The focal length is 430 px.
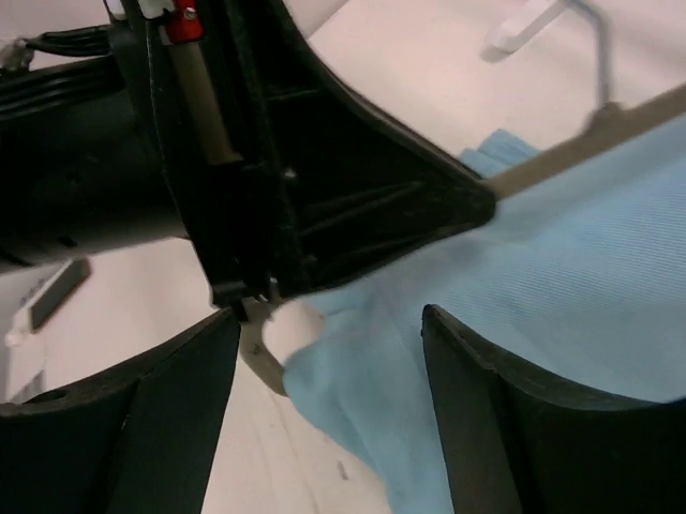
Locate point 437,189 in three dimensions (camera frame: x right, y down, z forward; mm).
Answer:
(31, -24, 144)

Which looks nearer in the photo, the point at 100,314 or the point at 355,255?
the point at 355,255

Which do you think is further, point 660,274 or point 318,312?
point 318,312

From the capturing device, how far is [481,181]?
14.9 centimetres

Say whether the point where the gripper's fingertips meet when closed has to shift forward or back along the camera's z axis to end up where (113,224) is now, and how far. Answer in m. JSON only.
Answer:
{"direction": "back", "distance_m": 0.027}

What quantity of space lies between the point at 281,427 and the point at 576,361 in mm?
279

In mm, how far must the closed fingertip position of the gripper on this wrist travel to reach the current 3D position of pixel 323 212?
37

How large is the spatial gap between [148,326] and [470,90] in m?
0.527

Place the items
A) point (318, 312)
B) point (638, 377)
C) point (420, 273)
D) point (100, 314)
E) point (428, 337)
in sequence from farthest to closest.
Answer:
point (100, 314) → point (318, 312) → point (420, 273) → point (638, 377) → point (428, 337)

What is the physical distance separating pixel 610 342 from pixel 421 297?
0.463 ft

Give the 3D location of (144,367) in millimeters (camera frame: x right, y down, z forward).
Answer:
(-43, 23, 90)

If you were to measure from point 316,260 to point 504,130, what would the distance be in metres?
0.361

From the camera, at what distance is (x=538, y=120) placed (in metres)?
0.414

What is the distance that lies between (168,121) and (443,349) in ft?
0.304

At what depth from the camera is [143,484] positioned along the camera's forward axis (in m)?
0.080

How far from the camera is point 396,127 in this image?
0.427 ft

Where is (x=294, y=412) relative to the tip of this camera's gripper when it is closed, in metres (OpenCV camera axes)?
(-0.046, 0.135, 0.277)

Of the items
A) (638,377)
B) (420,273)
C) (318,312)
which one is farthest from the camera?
(318,312)

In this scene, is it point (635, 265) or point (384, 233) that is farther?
point (635, 265)

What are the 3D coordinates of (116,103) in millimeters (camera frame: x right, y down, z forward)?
(-58, -40, 107)

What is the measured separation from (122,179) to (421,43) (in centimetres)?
53.2

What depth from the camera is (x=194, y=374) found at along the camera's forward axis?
0.347ft

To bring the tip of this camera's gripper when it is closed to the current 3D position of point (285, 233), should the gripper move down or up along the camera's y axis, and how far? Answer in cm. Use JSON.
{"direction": "up", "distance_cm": 2.7}

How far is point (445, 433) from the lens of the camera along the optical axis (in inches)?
4.72

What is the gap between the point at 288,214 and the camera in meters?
0.123

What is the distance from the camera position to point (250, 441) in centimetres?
43.8

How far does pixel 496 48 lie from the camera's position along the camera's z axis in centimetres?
47.8
